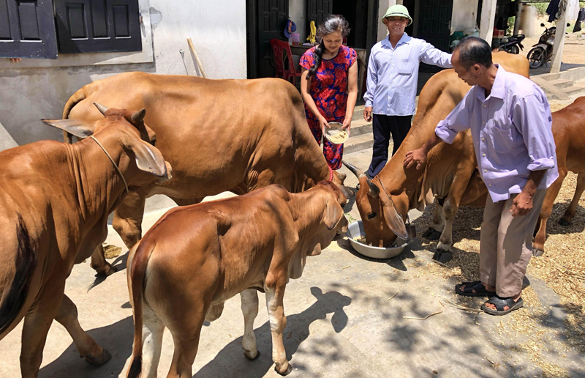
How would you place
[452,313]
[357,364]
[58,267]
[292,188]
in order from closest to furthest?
[58,267]
[357,364]
[452,313]
[292,188]

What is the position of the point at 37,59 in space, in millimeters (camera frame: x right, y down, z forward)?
(-2628, -1331, 4723)

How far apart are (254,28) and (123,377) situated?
786 cm

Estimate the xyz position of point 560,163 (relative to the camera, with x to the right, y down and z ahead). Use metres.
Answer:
(3.05, -0.29, 5.21)

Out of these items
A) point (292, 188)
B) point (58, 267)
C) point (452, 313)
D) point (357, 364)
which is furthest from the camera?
point (292, 188)

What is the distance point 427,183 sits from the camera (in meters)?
4.96

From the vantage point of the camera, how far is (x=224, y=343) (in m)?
3.55

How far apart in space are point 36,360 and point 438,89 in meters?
4.37

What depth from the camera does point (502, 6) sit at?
22781mm

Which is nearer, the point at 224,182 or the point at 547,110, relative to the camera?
the point at 547,110

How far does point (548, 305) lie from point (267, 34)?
297 inches

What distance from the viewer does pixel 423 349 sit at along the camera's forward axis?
3576mm

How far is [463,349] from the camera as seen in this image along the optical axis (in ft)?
11.7

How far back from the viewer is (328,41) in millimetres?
5031

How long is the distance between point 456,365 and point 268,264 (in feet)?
5.34

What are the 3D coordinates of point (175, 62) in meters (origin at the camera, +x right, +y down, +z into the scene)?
(-1.48, -1.60, 5.81)

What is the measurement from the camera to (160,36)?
5594 mm

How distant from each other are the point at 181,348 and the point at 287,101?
265 cm

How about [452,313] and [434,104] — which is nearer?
[452,313]

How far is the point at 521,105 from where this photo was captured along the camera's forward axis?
343 centimetres

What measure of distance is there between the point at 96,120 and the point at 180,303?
6.54ft

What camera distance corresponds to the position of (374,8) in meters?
12.7

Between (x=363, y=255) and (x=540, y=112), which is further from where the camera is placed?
(x=363, y=255)
